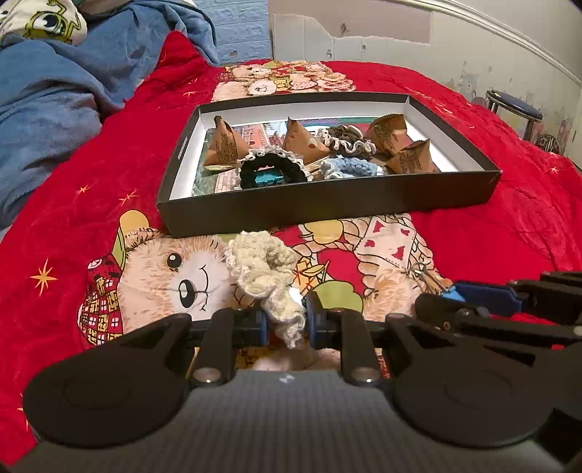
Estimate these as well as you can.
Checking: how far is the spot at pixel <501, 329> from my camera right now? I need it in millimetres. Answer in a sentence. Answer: The range from the camera to the spot at pixel <501, 329> is 78 millimetres.
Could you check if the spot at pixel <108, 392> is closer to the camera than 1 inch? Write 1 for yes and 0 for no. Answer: 0
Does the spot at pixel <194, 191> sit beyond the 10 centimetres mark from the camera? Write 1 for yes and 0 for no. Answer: 1
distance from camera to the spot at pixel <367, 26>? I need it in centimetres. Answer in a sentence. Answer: In this image, the depth of the spot at pixel <367, 26> is roughly 80.9 centimetres.
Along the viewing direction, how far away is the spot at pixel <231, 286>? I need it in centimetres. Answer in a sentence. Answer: The spot at pixel <231, 286> is at a depth of 17.9 centimetres.
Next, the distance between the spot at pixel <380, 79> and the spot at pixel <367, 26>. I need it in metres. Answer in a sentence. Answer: The distance separating the spot at pixel <380, 79> and the spot at pixel <367, 26> is roughly 0.538 metres.
